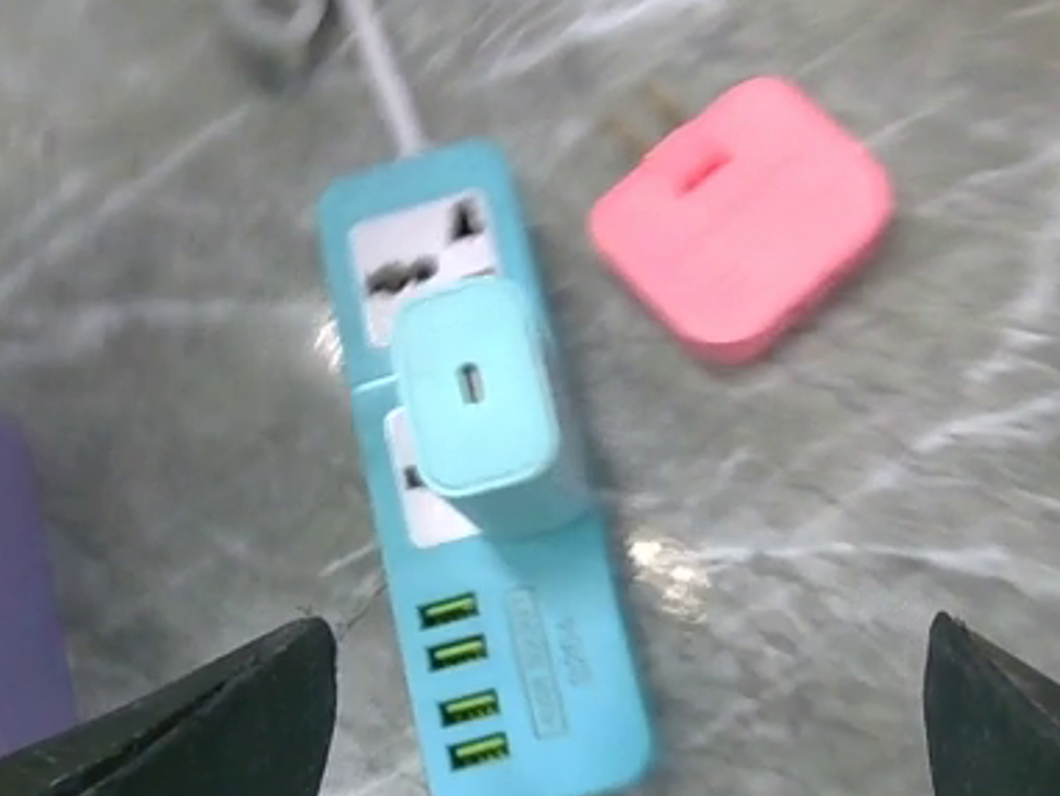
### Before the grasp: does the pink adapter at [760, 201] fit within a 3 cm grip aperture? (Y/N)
N.

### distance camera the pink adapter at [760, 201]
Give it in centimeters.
Approximately 27.1 cm.

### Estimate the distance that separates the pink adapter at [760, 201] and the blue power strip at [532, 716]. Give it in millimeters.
Close to 137 mm.

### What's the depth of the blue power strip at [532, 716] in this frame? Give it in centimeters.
Maybe 23.3 cm.

